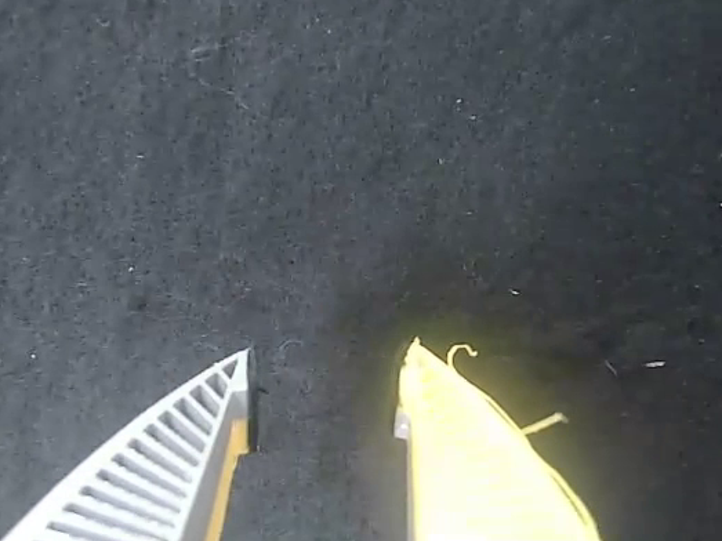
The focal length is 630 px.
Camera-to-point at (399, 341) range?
15 cm
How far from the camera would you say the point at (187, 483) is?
9 cm
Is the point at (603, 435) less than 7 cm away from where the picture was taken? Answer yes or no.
No
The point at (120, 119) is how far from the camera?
15 cm
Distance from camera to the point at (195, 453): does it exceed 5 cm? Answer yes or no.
Yes
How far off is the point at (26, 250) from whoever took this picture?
15 cm
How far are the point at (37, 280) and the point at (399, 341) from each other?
9 cm
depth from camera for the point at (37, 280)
15 cm
